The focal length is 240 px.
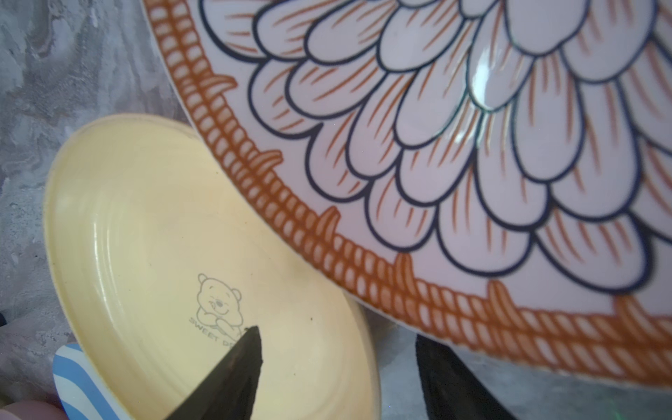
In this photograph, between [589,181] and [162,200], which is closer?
[589,181]

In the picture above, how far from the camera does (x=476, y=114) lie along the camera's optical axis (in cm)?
7.2

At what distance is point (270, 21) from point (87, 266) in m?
0.177

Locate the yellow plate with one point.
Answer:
[162, 236]

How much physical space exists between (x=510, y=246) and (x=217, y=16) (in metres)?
0.104

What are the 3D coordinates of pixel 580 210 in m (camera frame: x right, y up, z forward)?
(0.066, -0.001, 0.064)

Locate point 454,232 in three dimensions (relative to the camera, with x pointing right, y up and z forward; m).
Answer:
(0.035, -0.007, 0.070)

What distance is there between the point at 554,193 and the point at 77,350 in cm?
35.5

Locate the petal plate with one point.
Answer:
(472, 146)

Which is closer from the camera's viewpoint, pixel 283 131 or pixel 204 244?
pixel 283 131

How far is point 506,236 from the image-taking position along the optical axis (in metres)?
0.067

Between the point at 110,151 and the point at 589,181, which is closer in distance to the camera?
the point at 589,181

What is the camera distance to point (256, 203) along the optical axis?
0.067 metres

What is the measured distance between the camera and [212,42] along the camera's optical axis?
0.225 ft

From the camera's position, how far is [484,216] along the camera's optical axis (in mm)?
70

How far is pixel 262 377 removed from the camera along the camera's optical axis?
0.142 metres

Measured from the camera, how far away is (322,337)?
0.118 m

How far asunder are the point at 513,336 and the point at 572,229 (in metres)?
0.032

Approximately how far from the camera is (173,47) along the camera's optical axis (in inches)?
2.54
